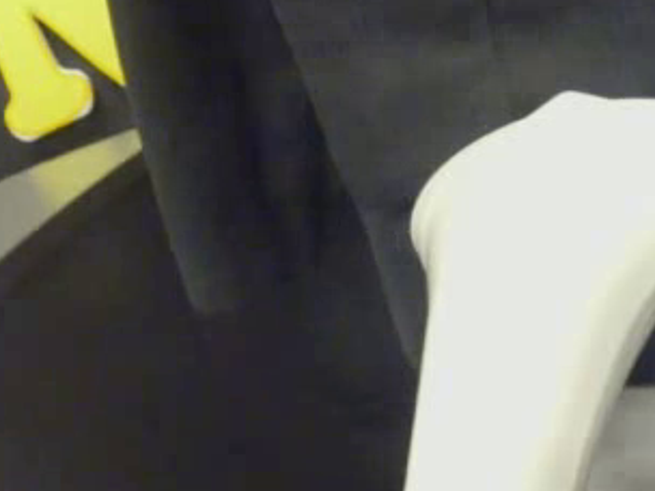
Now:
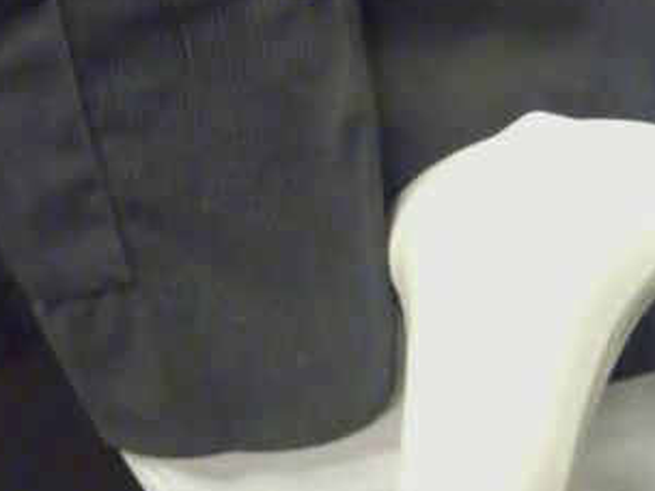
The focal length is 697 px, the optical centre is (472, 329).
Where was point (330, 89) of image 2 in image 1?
out of view
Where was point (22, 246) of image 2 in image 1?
[369, 144]
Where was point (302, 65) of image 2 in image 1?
out of view
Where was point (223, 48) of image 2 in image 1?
out of view
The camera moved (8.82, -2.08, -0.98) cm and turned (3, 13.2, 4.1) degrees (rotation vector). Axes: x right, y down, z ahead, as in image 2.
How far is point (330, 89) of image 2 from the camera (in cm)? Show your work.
In image 1: out of view, so can't triangulate
Estimated depth ≈ 21.3 cm
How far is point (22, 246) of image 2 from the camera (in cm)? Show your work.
In image 1: (369, 144)
Lens distortion: too large to triangulate
Estimated depth ≈ 24.2 cm
